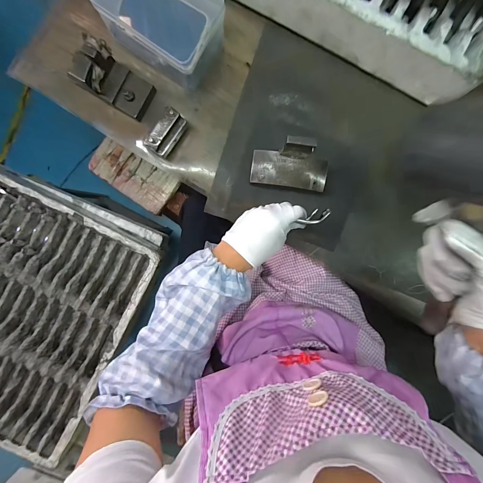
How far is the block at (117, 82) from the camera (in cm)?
41.9
